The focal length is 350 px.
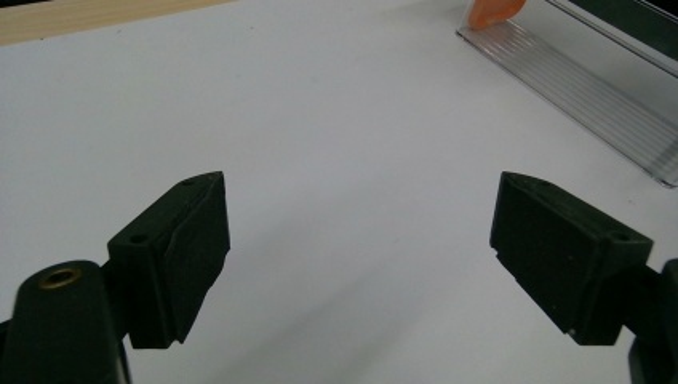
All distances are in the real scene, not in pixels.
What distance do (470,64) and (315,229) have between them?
25.3 cm

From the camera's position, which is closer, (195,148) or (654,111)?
(195,148)

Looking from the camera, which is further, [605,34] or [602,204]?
[605,34]

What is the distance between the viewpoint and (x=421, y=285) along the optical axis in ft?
0.688

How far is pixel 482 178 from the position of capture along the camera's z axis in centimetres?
26.7

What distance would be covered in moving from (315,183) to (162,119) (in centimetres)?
12.4

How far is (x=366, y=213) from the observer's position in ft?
0.766

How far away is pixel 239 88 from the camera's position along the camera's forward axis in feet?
0.933

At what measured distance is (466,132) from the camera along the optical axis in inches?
11.60

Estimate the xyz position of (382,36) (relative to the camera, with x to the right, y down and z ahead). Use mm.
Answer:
(46, -162, 360)

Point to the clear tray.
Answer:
(590, 96)

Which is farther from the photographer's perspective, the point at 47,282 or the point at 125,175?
the point at 125,175

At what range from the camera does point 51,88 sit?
25.5 cm

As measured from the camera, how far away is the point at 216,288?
0.191m

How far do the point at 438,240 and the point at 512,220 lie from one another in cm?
14.1

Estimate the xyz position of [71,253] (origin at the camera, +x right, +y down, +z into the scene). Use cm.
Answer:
(-14.8, 3.4, 19.0)

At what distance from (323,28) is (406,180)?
19.7 cm

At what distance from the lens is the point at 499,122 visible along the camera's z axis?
308 millimetres
